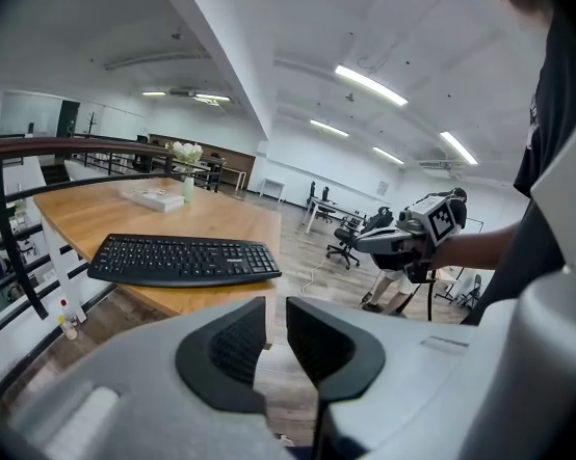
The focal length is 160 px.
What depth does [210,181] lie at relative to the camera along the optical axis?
238.8cm

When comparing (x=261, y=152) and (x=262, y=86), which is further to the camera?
(x=261, y=152)

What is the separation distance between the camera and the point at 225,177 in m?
5.741

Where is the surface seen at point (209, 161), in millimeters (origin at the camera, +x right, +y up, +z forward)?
(-1046, 923, 1841)

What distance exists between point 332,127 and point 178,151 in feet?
15.509

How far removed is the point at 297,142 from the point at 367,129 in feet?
8.125

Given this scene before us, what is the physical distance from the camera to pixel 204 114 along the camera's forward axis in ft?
15.526

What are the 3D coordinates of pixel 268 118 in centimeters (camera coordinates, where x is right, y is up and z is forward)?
(-53.5, 335.8, 407.2)

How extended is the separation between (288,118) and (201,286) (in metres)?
6.321

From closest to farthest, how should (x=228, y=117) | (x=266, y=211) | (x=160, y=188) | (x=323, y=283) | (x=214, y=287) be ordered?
1. (x=214, y=287)
2. (x=160, y=188)
3. (x=266, y=211)
4. (x=323, y=283)
5. (x=228, y=117)

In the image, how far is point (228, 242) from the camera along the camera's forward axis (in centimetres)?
43.7

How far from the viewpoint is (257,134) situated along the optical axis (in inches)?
206.65

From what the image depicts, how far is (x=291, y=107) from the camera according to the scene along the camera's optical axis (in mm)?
4380

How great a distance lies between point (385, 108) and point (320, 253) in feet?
12.582

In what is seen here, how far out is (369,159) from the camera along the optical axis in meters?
5.510

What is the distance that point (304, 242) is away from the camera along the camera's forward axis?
9.881 feet

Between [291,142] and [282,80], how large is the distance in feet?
7.701

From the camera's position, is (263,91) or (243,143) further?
(243,143)

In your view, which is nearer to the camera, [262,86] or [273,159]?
[262,86]

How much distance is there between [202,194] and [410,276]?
1.123m

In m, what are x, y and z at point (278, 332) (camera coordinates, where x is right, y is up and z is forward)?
(-0.066, -0.805, 1.106)

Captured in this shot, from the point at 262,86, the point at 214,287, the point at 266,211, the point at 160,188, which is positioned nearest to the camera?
the point at 214,287

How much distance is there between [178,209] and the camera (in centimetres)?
60.7
